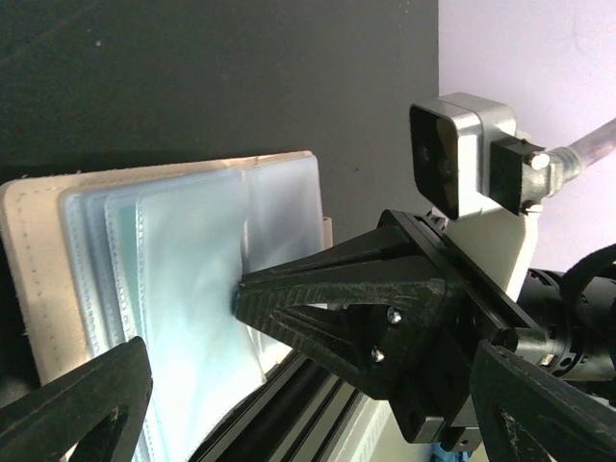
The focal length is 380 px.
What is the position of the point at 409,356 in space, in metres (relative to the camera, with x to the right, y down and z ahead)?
(0.040, 0.049, 0.151)

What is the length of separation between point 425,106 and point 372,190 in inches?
7.37

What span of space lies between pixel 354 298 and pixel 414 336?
2.8 cm

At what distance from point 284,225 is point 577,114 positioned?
2.091 ft

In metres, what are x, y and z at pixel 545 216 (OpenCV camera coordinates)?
(0.416, -0.032, 0.659)

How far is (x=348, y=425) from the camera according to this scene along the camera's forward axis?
29.4 cm

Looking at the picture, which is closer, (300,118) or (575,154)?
(575,154)

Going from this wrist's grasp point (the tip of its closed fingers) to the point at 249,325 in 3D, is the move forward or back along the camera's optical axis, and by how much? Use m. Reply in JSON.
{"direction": "forward", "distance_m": 0.057}

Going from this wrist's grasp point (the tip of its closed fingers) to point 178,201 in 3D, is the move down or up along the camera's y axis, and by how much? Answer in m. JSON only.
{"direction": "up", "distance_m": 0.044}

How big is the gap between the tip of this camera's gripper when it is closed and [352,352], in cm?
7.4

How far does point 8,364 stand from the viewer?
0.09 meters

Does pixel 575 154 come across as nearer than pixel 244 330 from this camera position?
Yes

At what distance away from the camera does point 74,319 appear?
0.10m

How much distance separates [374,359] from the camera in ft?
0.51

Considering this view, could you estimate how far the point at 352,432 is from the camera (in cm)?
29.8

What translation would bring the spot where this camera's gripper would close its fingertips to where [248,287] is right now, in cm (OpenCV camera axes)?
(-2.5, -1.2, 5.5)

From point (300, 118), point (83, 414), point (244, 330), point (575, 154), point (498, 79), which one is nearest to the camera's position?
point (83, 414)

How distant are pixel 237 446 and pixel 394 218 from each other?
0.14 metres

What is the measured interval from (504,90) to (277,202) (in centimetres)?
62.0

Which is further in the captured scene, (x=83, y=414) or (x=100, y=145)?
(x=100, y=145)

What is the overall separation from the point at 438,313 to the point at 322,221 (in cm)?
9.4

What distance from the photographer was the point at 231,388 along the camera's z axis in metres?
0.15

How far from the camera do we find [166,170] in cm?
12.7

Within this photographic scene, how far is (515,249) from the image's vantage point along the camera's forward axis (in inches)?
5.47

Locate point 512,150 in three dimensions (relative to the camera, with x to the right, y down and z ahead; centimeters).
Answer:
(6.6, -2.7, 12.1)

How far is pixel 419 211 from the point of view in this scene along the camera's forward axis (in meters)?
0.51

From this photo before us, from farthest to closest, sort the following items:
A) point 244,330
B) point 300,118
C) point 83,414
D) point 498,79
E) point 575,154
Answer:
point 498,79 > point 300,118 > point 244,330 > point 575,154 > point 83,414
